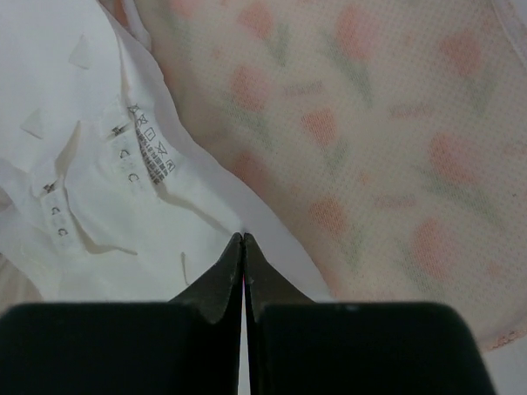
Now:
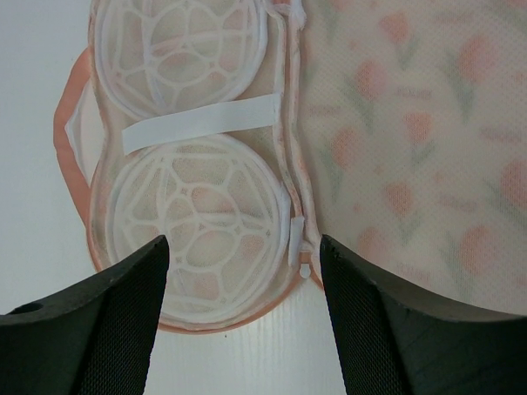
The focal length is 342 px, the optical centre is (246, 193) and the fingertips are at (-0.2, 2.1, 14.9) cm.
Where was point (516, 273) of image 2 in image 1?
[484, 262]
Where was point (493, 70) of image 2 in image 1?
[378, 39]
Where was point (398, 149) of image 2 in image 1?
[308, 159]
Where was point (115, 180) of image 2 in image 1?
out of view
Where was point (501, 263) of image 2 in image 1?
[465, 255]
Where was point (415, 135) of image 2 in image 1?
[321, 136]
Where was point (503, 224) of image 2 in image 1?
[450, 209]
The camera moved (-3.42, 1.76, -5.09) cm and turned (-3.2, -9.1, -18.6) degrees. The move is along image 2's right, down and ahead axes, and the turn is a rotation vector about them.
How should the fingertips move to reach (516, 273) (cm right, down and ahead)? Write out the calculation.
Match in image 1: (484, 262)
Lens distortion: small
Without the rotation = (484, 262) rotated by (3.2, 9.1, 18.6) degrees = (532, 340)
Disparity in y = 340 - 273 = 67 px
Pixels from centre = 340 - 193 = 147 px
Depth = (focal length * move down - pixels from centre * move ahead) / disparity = (342 * 1.76 - 147 * (-5.09)) / 67 = (601.92 - (-748.23)) / 67 = 1350.15 / 67 = 20.2 cm
Right of the camera ≈ 16.2 cm
Down from the camera ≈ 4.8 cm
From the fingertips = (right, down, depth) - fingertips = (16.2, 4.8, 20.2) - (-0.2, 2.1, 14.9) = (16.4, 2.7, 5.3) cm
Would closing now pinch that exact spot? no
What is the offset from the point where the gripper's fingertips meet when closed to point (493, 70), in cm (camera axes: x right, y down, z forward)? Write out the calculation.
Match in image 1: (378, 39)
Lens distortion: small
Without the rotation = (378, 39) rotated by (3.2, 9.1, 18.6) degrees = (501, 66)
Disparity in x = 501 - 493 = 8 px, too small to triangulate
Estimated depth ≈ 20.9 cm
Right of the camera ≈ 15.3 cm
Down from the camera ≈ -7.7 cm
From the fingertips = (right, down, depth) - fingertips = (15.3, -7.7, 20.9) - (-0.2, 2.1, 14.9) = (15.5, -9.8, 6.0) cm
Would closing now pinch that exact spot? no
